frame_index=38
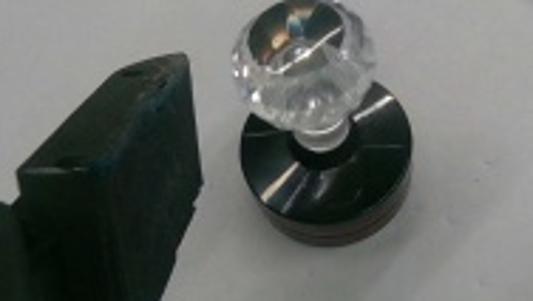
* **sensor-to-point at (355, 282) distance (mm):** 188
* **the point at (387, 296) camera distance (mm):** 184
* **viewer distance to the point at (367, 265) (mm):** 189
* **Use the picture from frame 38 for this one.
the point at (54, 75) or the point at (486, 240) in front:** point at (486, 240)
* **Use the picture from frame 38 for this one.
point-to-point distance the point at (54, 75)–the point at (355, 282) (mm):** 139
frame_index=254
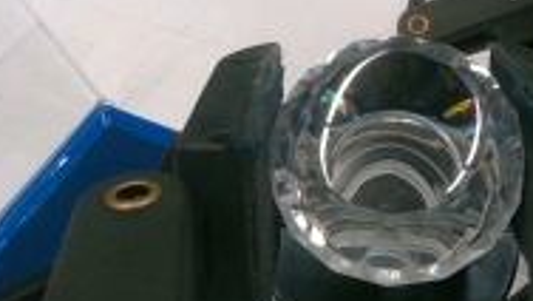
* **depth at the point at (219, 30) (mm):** 325
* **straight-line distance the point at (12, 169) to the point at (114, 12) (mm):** 103
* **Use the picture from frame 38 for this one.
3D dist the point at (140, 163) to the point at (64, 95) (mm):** 165
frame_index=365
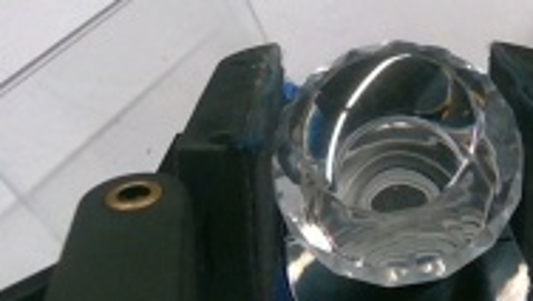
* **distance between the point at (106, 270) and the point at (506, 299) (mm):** 69
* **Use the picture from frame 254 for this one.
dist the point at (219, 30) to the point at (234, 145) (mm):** 253
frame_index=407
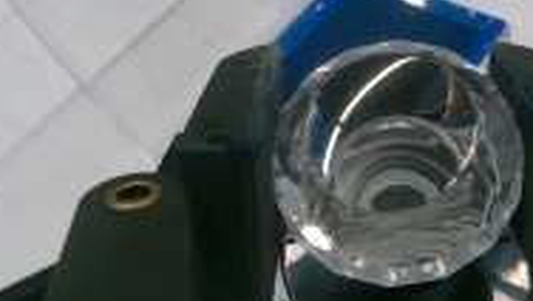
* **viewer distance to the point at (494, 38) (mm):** 253
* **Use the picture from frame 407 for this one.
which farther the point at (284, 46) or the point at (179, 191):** point at (284, 46)
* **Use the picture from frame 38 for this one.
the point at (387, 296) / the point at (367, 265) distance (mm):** 11
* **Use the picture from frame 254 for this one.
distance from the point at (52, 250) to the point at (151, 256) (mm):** 183
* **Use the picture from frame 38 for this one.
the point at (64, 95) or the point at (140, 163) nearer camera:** point at (140, 163)
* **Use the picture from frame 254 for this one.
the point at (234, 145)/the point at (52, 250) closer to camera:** point at (234, 145)
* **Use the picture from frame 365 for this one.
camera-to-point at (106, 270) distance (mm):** 68
